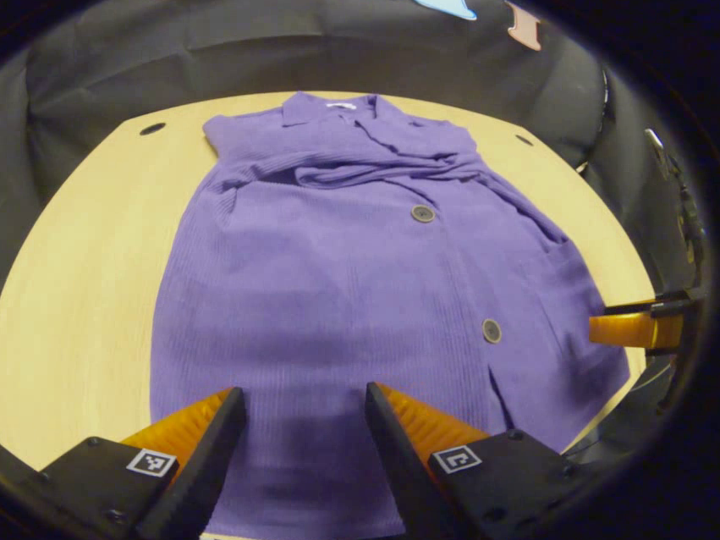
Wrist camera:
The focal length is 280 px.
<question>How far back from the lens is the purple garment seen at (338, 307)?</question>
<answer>17.6cm</answer>
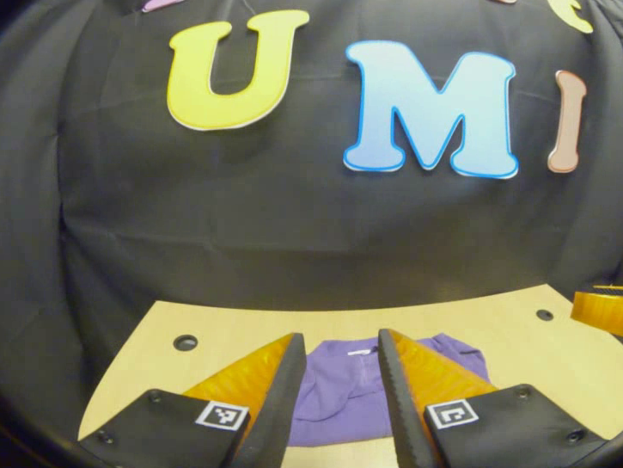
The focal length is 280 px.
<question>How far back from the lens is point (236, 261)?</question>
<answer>64.1cm</answer>
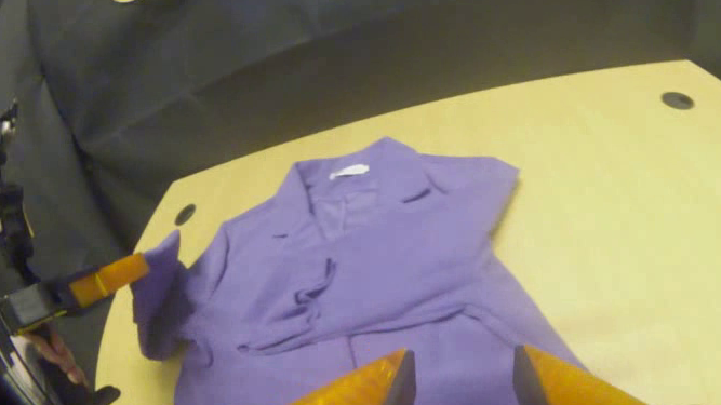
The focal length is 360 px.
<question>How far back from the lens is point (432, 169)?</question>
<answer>41.8cm</answer>
